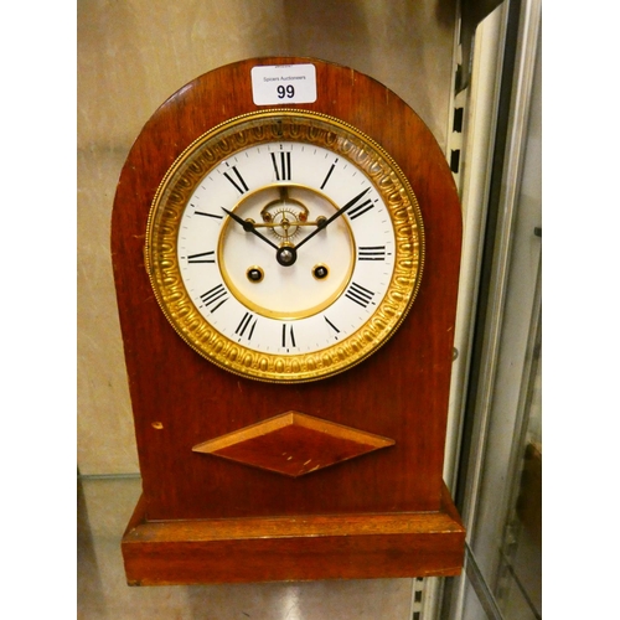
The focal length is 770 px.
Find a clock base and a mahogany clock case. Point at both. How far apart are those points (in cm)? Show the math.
Clock base: pixel (293, 548), depth ≈ 50.1 cm
Mahogany clock case: pixel (339, 399), depth ≈ 49.3 cm
Gap in the image plane ≈ 10.2 cm
Depth gap = 50.1 - 49.3 = 0.8 cm
Total distance = √(gap in the image plane² + depth gap²) = √(10.2² + 0.8²) = 10.2 cm
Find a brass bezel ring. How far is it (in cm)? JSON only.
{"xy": [267, 134], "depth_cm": 45.4}
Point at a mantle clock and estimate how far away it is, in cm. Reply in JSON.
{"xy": [287, 329], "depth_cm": 48.4}
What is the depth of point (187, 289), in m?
0.475
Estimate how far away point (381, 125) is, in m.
0.456
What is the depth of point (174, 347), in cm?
48.2
